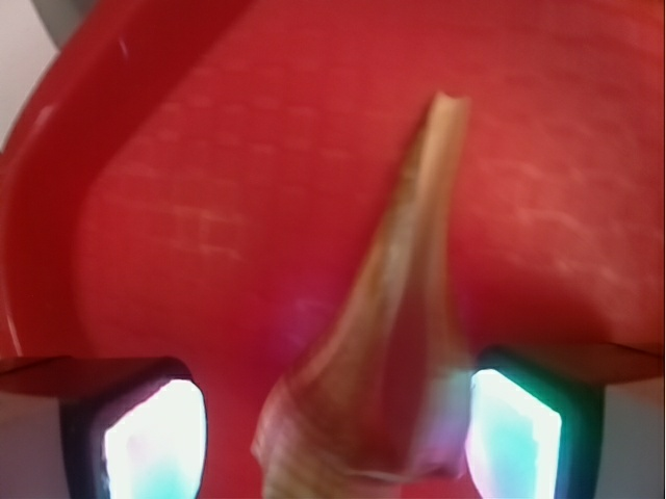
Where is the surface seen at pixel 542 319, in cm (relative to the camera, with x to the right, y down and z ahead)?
(6.0, 1.7, 8.8)

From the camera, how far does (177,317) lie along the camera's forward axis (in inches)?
4.43

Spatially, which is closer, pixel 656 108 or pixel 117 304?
pixel 656 108

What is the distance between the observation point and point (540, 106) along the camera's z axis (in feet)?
0.268

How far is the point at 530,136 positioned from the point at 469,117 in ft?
0.053

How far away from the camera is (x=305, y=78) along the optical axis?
0.092 m

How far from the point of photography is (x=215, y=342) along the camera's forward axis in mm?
110

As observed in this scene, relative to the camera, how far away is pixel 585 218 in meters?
0.084

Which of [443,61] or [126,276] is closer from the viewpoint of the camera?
[443,61]

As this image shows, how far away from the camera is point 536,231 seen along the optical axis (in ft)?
0.284

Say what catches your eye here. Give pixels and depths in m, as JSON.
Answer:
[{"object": "orange tray", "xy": [209, 156], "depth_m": 0.103}]

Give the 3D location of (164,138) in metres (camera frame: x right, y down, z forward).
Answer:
(-0.047, -0.036, 0.105)

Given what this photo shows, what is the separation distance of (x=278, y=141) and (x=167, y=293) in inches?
2.42

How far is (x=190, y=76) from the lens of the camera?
97mm

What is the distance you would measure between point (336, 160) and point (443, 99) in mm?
31

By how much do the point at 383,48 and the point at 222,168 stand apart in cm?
5.6

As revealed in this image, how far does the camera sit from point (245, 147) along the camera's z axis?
0.328 ft
